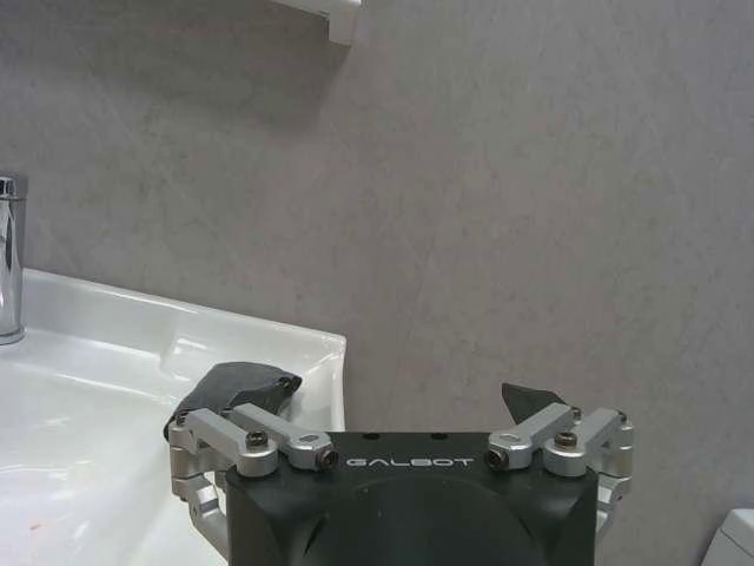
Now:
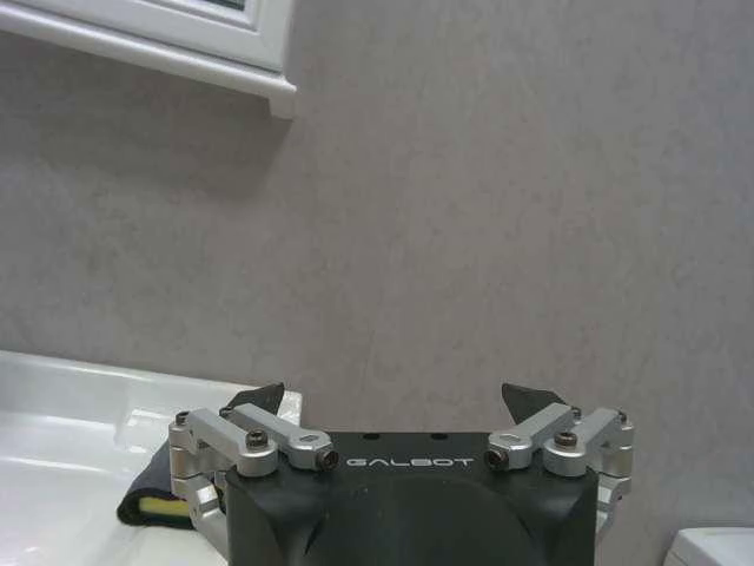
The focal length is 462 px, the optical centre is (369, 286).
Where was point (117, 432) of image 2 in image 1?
[162, 359]
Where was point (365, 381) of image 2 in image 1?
[411, 330]
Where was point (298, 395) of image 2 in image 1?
[342, 338]
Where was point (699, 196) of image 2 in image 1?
out of view
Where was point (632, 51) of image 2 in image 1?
out of view
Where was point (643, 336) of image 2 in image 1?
[712, 303]
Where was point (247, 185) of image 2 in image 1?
[301, 116]
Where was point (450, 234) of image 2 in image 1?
[511, 179]
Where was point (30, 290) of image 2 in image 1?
[81, 215]
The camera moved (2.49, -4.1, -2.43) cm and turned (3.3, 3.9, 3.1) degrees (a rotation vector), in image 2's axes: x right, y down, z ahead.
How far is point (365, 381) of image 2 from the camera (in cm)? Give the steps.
In image 1: (411, 330)
Lens distortion: small
With the camera's turn undone = (411, 330) rotated by (-3.3, -3.9, -3.1) degrees = (383, 355)
Parallax in y = 355 − 381 = -26 px
Pixels from centre = 355 − 286 = 69 px
Depth = (focal length × move down − pixels from centre × move ahead) ÷ parallax = (462 × (-4.1) − 69 × (-2.43)) ÷ (-26) = (-1894.2 − (-167.67)) ÷ (-26) = -1726.53 ÷ (-26) = 66.4 cm
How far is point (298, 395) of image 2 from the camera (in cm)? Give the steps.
In image 1: (342, 338)
Lens distortion: small
With the camera's turn undone = (342, 338) rotated by (-3.3, -3.9, -3.1) degrees = (314, 368)
Parallax in y = 368 − 395 = -27 px
Pixels from centre = 368 − 286 = 82 px
Depth = (focal length × move down − pixels from centre × move ahead) ÷ parallax = (462 × (-4.1) − 82 × (-2.43)) ÷ (-27) = (-1894.2 − (-199.26)) ÷ (-27) = -1694.94 ÷ (-27) = 62.8 cm
